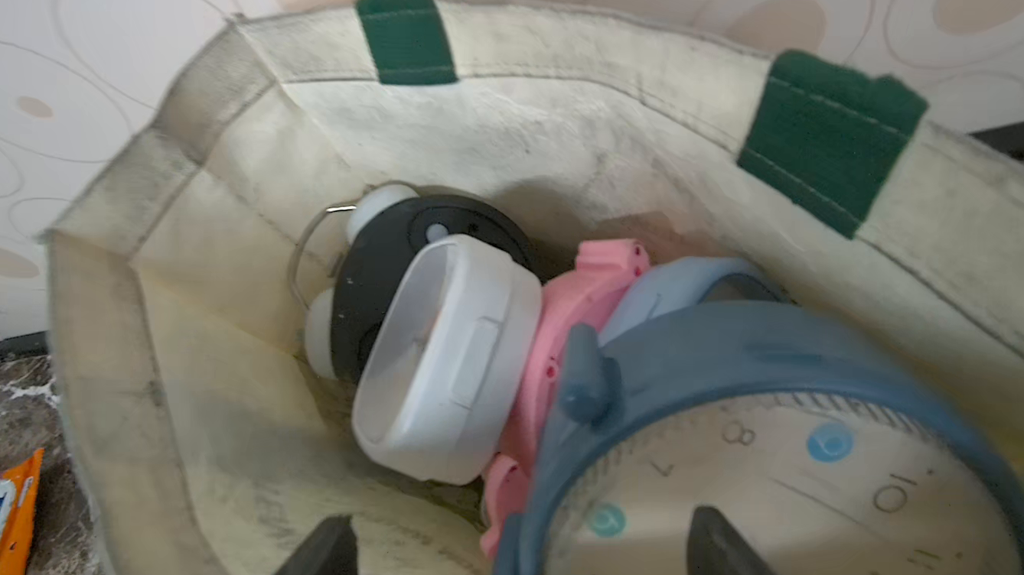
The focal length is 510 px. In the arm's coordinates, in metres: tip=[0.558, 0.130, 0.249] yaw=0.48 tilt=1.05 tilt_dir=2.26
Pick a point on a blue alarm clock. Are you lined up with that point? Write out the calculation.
Blue alarm clock: pixel (738, 407)
Where the gripper would land if it went straight down: (570, 549)
Offset right in the picture ≈ 0.043 m
Offset up in the picture ≈ 0.024 m
Picture right, in the arm's axes = (cos(yaw), sin(yaw)) = (cos(0.48), sin(0.48)) = (0.887, 0.462)
Picture up, in the arm's axes = (-sin(yaw), cos(yaw)) = (-0.462, 0.887)
Move = offset right × picture right + offset up × picture up = 0.043 × (0.887, 0.462) + 0.024 × (-0.462, 0.887) = (0.027, 0.041) m
New position = tip + move = (0.558, 0.130) + (0.027, 0.041) = (0.585, 0.171) m
Distance to move = √(0.027² + 0.041²) = 0.049 m
Lined up (within 0.02 m)? 0.049 ≥ 0.02, so no
